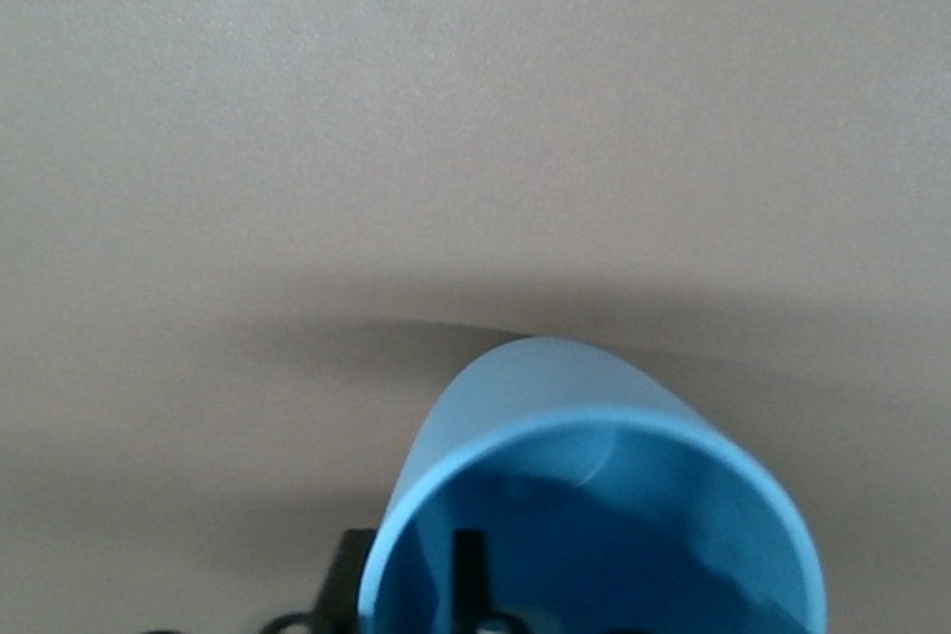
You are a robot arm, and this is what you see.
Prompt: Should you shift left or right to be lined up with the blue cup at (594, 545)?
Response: Right

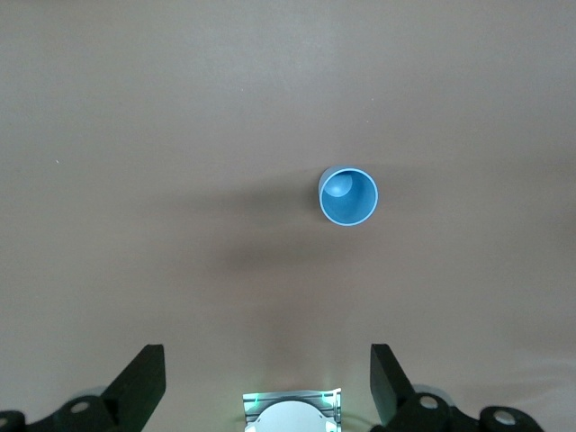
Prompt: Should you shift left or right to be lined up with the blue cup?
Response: Right

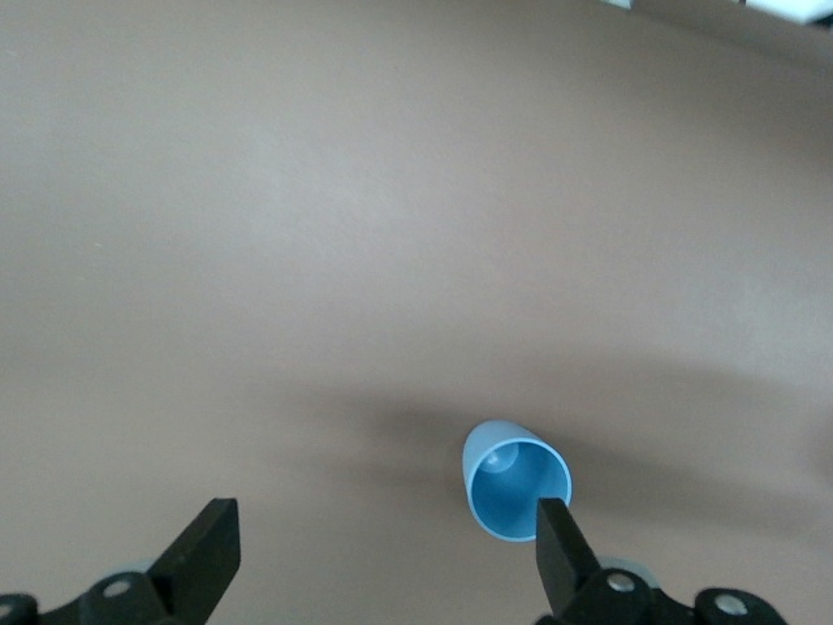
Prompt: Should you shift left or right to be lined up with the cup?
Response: Right

